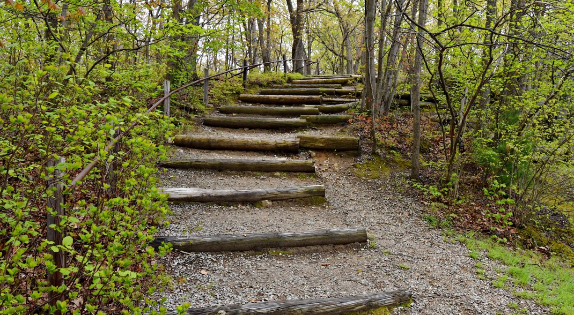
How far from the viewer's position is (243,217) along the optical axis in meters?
4.45

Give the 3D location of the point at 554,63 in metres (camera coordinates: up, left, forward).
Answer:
(1.67, -4.75, 5.38)

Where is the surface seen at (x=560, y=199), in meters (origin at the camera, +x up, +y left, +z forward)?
(-0.78, -5.04, 5.57)

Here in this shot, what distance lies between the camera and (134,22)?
5.18 metres

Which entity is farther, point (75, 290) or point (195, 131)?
point (195, 131)

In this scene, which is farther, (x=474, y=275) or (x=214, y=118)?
(x=214, y=118)

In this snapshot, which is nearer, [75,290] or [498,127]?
[75,290]

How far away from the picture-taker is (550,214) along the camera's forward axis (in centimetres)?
573

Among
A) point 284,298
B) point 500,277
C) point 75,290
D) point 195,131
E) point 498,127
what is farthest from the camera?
point 195,131

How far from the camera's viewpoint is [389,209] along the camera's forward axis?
535cm

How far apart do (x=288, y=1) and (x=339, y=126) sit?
28.0 feet

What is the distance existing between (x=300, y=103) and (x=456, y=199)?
6055mm

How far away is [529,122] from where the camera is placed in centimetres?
540

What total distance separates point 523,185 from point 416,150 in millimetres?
1902

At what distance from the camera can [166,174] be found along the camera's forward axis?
5.51 metres

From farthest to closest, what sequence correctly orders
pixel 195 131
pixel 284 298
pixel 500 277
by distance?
pixel 195 131, pixel 500 277, pixel 284 298

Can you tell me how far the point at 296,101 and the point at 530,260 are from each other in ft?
24.7

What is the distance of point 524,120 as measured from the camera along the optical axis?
5512 mm

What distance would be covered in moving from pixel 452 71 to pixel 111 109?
634cm

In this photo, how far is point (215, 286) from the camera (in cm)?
312

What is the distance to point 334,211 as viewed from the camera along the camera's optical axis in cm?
510

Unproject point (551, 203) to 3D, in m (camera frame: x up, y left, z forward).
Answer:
(-0.88, -5.05, 5.77)

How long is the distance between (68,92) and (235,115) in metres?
4.98
